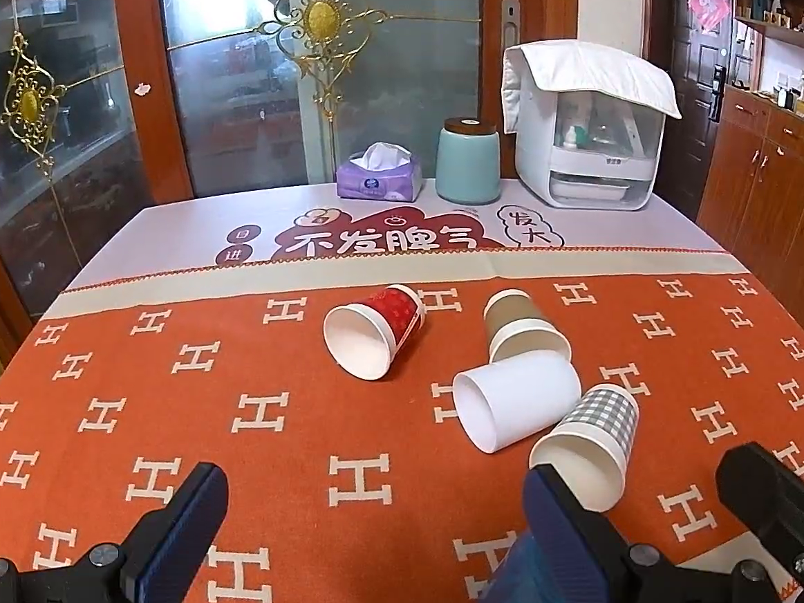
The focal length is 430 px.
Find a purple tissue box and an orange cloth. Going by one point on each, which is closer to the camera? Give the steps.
Purple tissue box: at (379, 175), depth ≈ 67.5 cm
Orange cloth: at (278, 411), depth ≈ 36.6 cm
Comparison: 36.6 < 67.5
Closer: orange cloth
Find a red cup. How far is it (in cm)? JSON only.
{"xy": [378, 338], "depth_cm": 36.4}
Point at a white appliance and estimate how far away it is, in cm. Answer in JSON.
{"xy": [589, 141], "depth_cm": 59.7}
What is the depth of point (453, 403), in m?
0.365
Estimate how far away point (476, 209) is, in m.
0.668
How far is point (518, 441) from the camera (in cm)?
33.1
